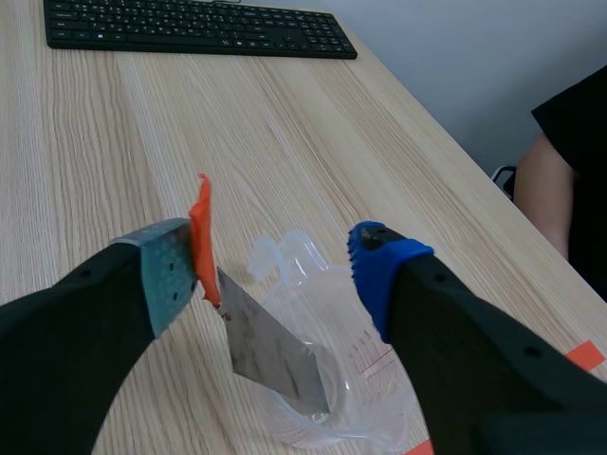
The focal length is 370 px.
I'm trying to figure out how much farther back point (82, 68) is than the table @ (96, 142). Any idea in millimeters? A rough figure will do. by 61mm
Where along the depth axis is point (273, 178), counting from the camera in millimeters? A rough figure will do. Its depth is about 384mm.
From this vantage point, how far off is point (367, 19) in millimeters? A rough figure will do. I'd estimate 677mm.
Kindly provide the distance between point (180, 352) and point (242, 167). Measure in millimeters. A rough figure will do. About 196mm.
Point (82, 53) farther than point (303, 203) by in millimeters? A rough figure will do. Close to 56mm.
